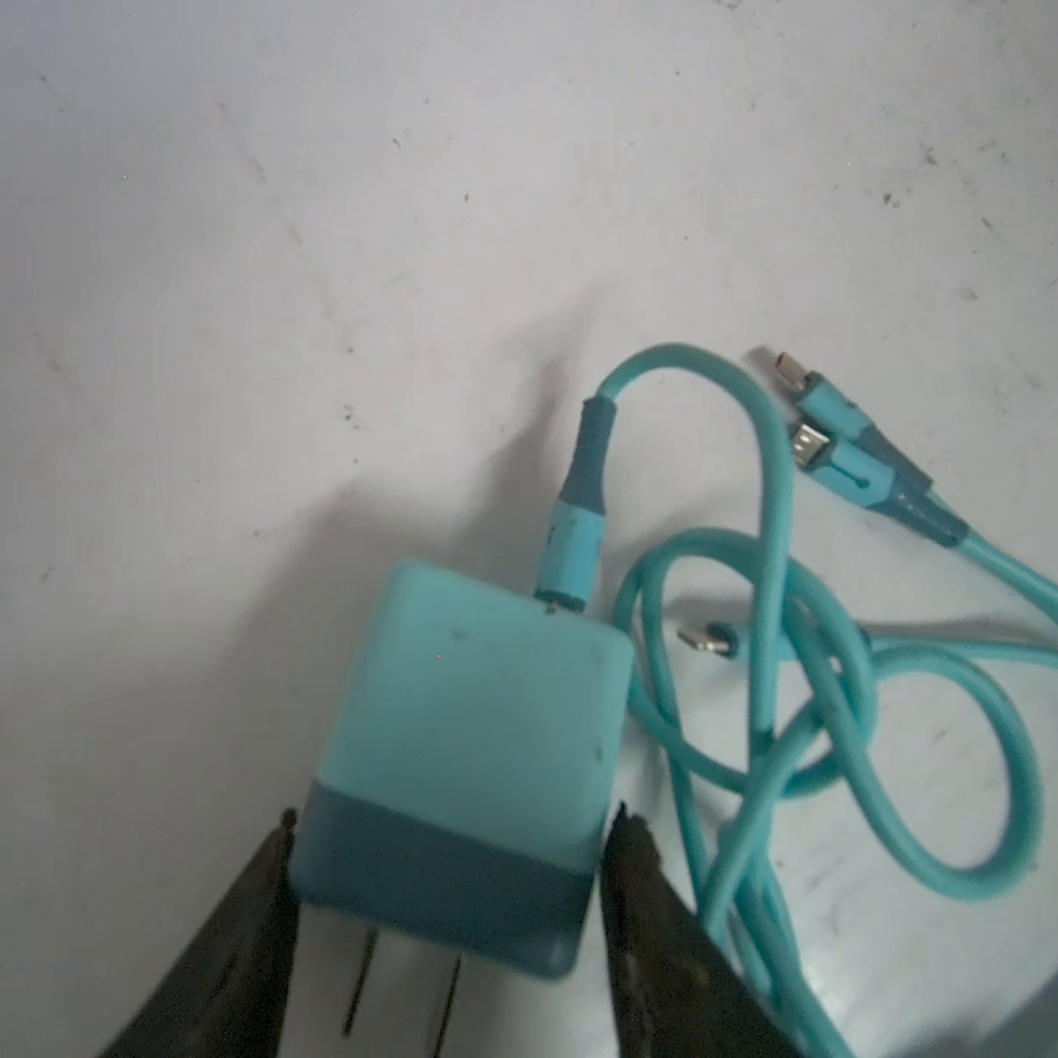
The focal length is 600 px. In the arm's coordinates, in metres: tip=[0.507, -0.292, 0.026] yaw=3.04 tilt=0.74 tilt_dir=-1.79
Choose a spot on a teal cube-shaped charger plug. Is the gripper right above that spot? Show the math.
Teal cube-shaped charger plug: at (473, 724)
Where the gripper would land: (440, 860)
Error right in the picture ≈ 0.003 m
Error up in the picture ≈ 0.019 m
Picture right, in the arm's axes = (cos(yaw), sin(yaw)) = (cos(3.04), sin(3.04)) = (-0.995, 0.101)
Picture up, in the arm's axes = (-sin(yaw), cos(yaw)) = (-0.101, -0.995)
Move = error right × picture right + error up × picture up = 0.003 × (-0.995, 0.101) + 0.019 × (-0.101, -0.995) = (-0.005, -0.019) m
Goal = tip + move = (0.507, -0.292) + (-0.005, -0.019) = (0.502, -0.311) m
Distance to move = √((-0.005)² + (-0.019)²) = 0.01965 m
Lined up (within 0.02 m)? 0.01965 < 0.02, so yes
